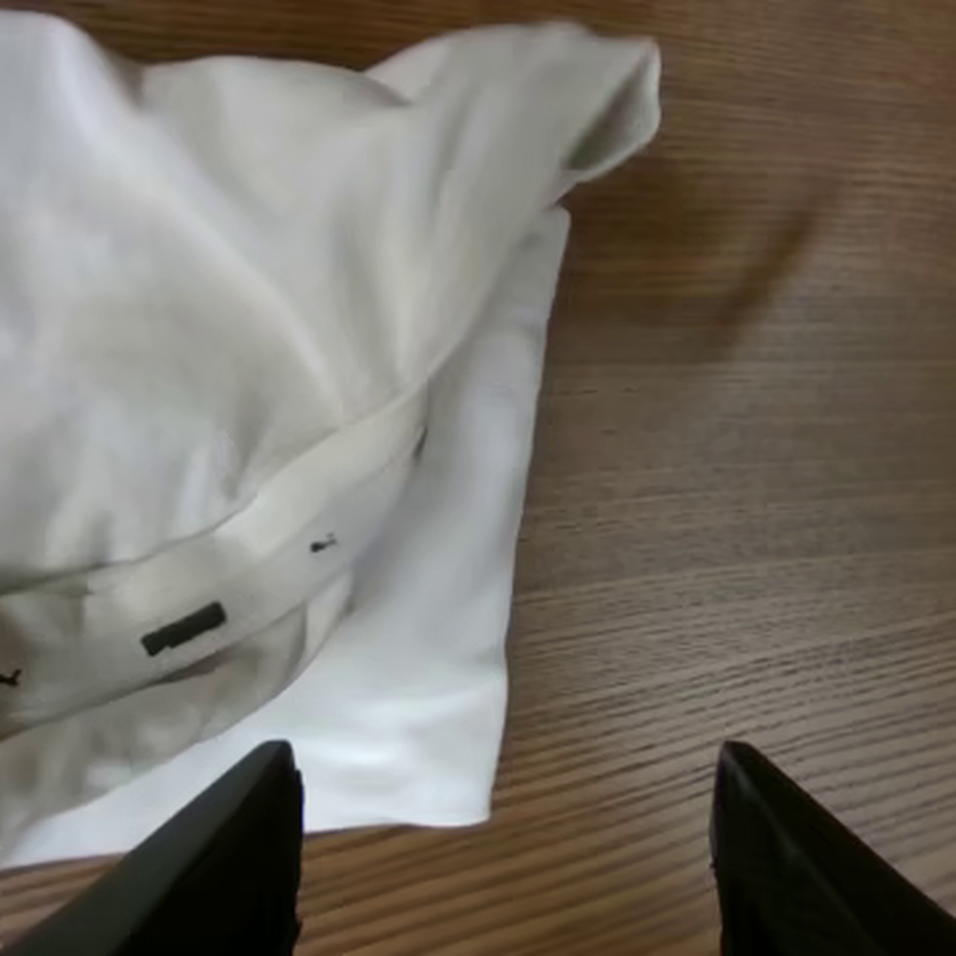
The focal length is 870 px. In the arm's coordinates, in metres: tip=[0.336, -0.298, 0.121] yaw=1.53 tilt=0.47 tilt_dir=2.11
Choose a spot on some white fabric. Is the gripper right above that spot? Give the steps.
White fabric: pixel (107, 309)
Where the gripper would land: (323, 546)
Error right in the image ≈ -0.039 m
Error up in the image ≈ 0.050 m
Image right, in the arm's axes = (cos(yaw), sin(yaw)) = (cos(1.53), sin(1.53)) = (0.041, 0.999)
Image up, in the arm's axes = (-sin(yaw), cos(yaw)) = (-0.999, 0.041)
Move = error right · image right + error up · image up = -0.039 · (0.041, 0.999) + 0.050 · (-0.999, 0.041) = (-0.052, -0.037) m
Goal = tip + move = (0.336, -0.298) + (-0.052, -0.037) = (0.284, -0.335) m
Length of the move = √((-0.052)² + (-0.037)²) = 0.064 m
Lined up (within 0.02 m)? 0.064 ≥ 0.02, so no
